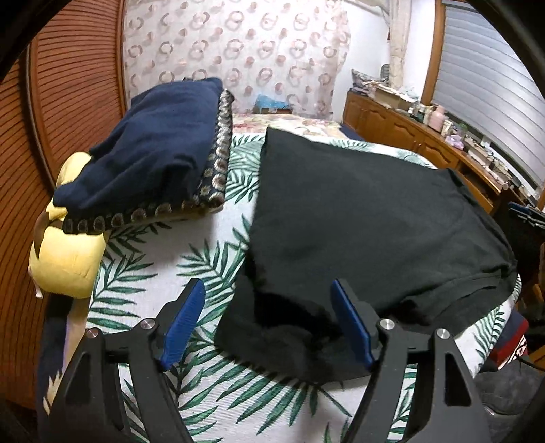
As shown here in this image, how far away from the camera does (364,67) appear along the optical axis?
1764 mm

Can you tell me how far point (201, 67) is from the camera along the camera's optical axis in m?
1.471

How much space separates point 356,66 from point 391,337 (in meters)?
2.741

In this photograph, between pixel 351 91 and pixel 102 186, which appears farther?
pixel 351 91

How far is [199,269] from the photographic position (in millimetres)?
150

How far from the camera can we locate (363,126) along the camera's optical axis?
1.890 meters

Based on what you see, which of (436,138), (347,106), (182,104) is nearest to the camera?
(182,104)

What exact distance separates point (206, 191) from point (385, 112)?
2098 mm

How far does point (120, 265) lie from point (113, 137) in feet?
0.419

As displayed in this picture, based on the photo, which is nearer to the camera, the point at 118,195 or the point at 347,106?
the point at 118,195

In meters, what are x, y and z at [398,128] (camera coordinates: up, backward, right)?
(0.886, -1.450, 1.147)

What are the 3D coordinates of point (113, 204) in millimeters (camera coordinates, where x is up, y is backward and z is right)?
(19, -127, -116)

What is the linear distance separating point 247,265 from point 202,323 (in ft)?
0.173

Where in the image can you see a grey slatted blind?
(491, 78)

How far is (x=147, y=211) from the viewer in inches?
5.46

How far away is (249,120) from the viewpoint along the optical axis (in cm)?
125.5

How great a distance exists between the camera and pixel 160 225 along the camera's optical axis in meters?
0.175

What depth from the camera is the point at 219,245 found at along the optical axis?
17.1 centimetres
